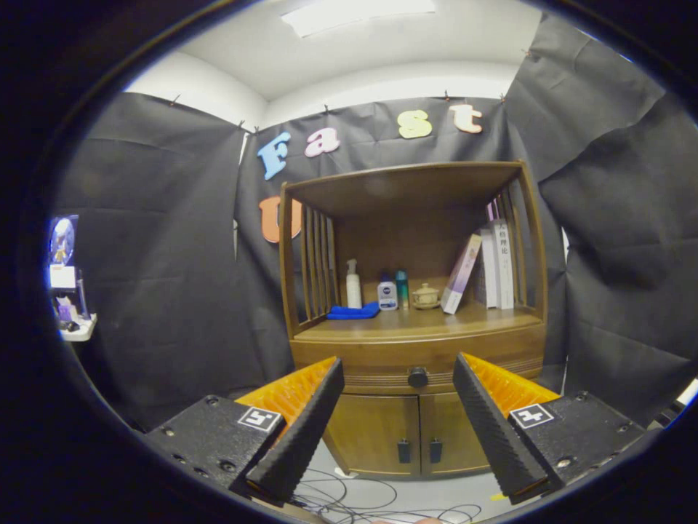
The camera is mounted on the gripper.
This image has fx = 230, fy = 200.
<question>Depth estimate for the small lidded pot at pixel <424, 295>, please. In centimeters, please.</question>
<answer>66.1 centimeters.</answer>
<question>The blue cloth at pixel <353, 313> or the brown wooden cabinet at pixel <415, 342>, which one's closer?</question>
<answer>The brown wooden cabinet.</answer>
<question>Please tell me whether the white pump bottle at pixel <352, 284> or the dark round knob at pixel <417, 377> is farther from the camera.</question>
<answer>The white pump bottle.</answer>
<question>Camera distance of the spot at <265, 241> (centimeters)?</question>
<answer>123.0 centimeters.</answer>
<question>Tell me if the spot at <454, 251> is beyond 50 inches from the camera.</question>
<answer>No.</answer>
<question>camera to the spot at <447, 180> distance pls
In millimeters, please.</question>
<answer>492 millimeters.</answer>
